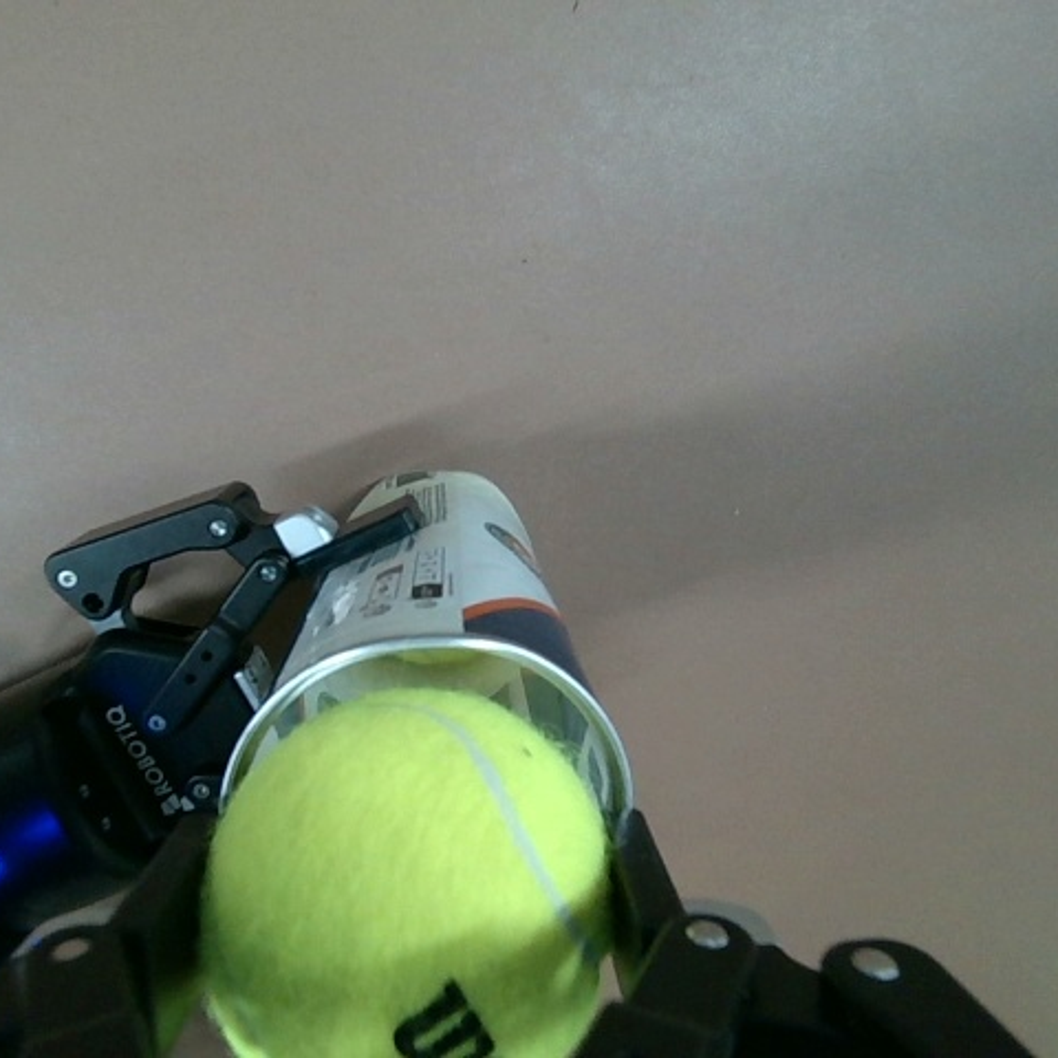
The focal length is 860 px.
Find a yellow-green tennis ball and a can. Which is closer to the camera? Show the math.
Yellow-green tennis ball: pixel (408, 871), depth ≈ 11.6 cm
Can: pixel (448, 607), depth ≈ 17.0 cm
Compare the depths: 11.6 < 17.0
Answer: yellow-green tennis ball
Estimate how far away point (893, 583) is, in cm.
36.1
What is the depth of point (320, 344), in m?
0.330
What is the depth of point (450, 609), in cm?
17.0
